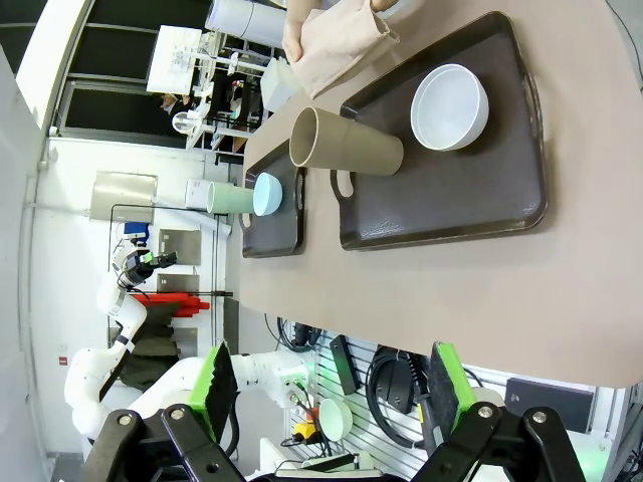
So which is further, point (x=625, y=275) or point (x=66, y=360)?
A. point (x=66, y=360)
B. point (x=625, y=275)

A

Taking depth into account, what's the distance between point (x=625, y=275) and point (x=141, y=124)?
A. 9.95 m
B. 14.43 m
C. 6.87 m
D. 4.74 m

D

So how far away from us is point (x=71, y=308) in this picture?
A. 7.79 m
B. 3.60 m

B

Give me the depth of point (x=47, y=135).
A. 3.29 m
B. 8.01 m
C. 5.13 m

A

